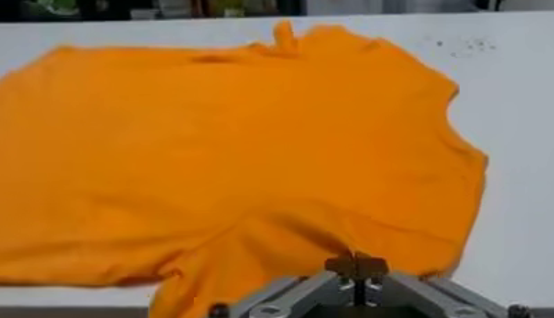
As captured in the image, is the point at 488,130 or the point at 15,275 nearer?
the point at 15,275

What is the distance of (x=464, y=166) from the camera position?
35.5 centimetres

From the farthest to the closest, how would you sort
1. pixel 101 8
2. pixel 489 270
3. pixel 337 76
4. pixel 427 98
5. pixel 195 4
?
pixel 195 4 > pixel 101 8 > pixel 337 76 > pixel 427 98 > pixel 489 270

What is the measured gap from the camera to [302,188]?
0.35 metres

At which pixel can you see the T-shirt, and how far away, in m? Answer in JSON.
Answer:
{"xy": [190, 163], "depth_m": 0.400}

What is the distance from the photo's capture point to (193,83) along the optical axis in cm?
54.7

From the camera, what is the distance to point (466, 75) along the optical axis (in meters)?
0.51

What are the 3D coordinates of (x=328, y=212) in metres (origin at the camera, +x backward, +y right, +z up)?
(-0.299, 0.035, -0.035)

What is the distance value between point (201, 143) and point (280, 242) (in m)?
0.17

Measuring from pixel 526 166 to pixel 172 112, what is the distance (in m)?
0.34

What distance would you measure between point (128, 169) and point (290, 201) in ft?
0.53

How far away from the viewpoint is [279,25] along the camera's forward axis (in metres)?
0.66

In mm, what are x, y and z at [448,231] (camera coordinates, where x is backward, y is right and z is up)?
(-298, 117, -50)

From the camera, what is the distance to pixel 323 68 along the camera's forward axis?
0.56 meters

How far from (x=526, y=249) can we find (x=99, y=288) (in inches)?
10.80

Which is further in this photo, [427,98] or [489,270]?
[427,98]

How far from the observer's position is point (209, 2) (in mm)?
2042

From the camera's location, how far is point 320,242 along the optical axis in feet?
0.93
